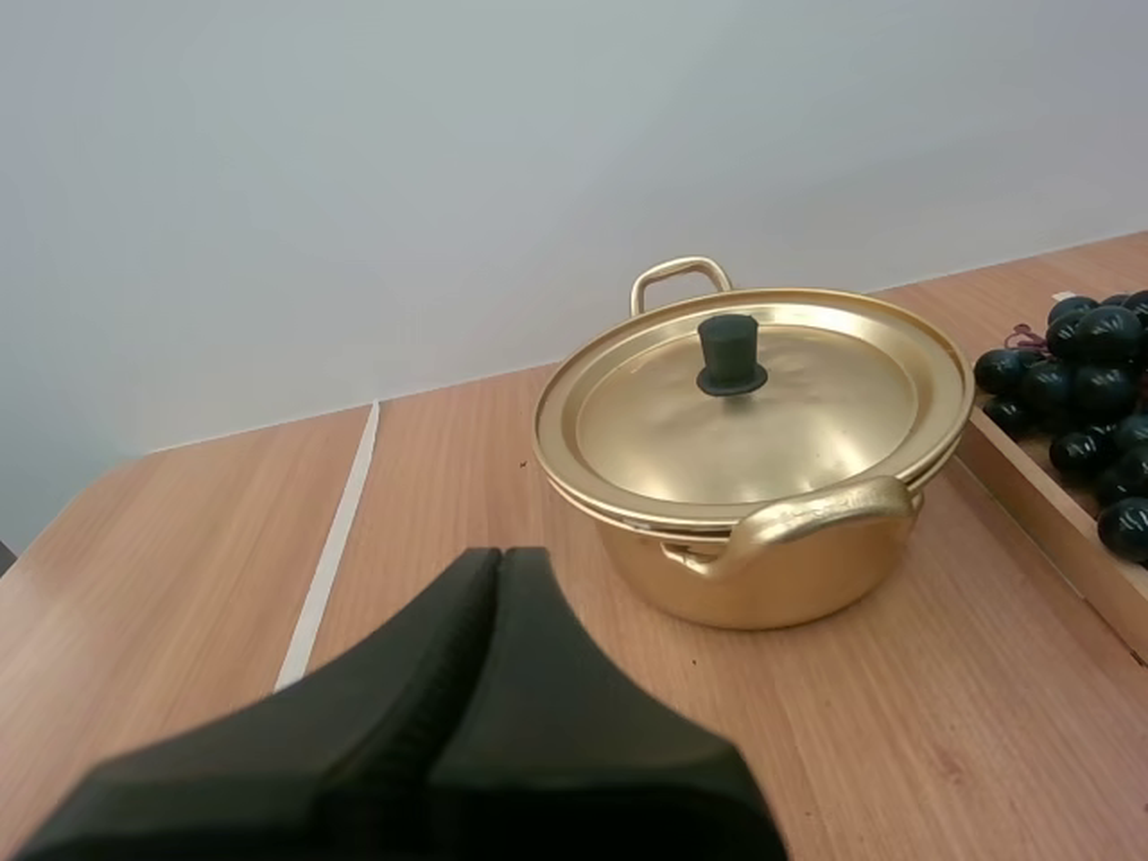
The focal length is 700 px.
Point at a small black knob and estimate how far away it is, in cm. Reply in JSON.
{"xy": [730, 372], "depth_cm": 27.6}
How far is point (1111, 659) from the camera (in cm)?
23.6
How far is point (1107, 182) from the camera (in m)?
0.459
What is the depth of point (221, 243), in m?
0.439
